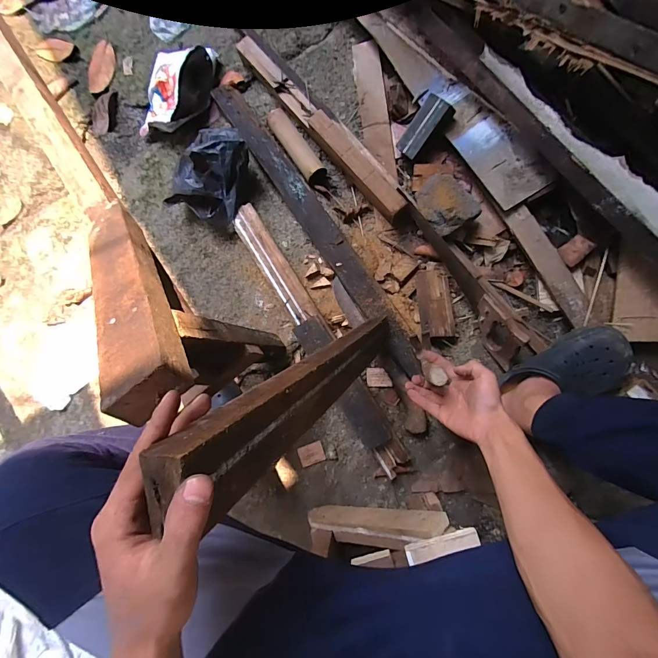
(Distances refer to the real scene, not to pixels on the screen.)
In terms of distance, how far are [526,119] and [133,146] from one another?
891 millimetres

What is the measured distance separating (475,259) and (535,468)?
46.7 centimetres

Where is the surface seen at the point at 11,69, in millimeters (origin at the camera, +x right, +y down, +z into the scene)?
(-501, -410, 558)

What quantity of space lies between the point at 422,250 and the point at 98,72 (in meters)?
0.933

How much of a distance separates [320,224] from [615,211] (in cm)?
52.3

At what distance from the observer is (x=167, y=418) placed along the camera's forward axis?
242 millimetres

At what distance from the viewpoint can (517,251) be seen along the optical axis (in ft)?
2.376

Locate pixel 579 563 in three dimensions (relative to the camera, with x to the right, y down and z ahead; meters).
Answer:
(0.218, 0.204, 0.307)

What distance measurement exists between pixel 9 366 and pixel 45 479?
2.408ft

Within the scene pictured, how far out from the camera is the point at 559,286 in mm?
673

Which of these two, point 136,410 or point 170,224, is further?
point 170,224

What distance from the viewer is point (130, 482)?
0.224 metres

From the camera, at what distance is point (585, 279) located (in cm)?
68.8

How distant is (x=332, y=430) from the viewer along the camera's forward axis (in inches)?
30.57

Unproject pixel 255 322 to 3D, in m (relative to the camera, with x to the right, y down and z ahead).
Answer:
(-0.165, -0.015, 0.795)

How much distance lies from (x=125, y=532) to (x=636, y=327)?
2.675 ft

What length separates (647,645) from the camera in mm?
251

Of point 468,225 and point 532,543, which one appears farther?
point 468,225

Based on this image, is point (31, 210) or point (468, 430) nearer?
point (468, 430)

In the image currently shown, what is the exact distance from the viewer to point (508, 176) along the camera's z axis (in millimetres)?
686

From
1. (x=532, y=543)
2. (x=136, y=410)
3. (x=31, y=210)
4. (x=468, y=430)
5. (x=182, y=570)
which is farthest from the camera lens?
(x=31, y=210)

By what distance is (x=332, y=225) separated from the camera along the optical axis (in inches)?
29.42

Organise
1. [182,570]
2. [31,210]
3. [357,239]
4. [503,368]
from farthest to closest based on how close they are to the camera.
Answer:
[31,210] > [357,239] > [503,368] > [182,570]
